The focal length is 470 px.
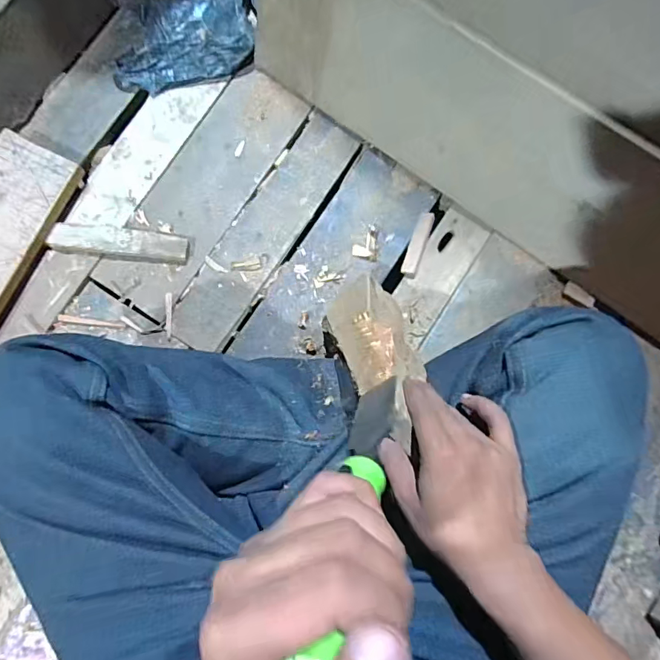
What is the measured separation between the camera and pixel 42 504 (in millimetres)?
359

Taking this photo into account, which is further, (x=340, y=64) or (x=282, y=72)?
(x=282, y=72)

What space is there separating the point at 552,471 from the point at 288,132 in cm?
56.6

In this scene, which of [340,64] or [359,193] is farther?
[359,193]

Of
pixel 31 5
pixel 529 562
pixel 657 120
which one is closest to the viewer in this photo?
pixel 529 562

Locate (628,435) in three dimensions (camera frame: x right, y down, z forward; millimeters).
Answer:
(237, 84, 386)

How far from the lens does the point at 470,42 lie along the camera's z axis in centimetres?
51.1

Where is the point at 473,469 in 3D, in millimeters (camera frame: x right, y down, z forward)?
(101, 99, 336)

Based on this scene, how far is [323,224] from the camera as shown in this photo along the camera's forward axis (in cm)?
67.1

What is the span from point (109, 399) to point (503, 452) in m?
0.322

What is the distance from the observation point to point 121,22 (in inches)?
27.02

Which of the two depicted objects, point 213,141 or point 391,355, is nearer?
point 391,355

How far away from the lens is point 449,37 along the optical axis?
0.519 meters

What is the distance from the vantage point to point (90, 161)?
66.8 centimetres

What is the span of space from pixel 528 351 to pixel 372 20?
1.385ft

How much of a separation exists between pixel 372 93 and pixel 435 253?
23.0 centimetres

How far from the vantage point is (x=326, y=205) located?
0.677 m

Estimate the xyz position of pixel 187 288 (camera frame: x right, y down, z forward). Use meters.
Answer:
(-0.202, -0.058, 0.646)

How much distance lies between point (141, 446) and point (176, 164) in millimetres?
445

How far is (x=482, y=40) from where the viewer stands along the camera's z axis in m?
0.503

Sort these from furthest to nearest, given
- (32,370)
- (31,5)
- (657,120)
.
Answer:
(31,5) → (657,120) → (32,370)

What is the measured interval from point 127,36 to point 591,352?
2.464 feet

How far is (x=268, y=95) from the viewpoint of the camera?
69.2 cm
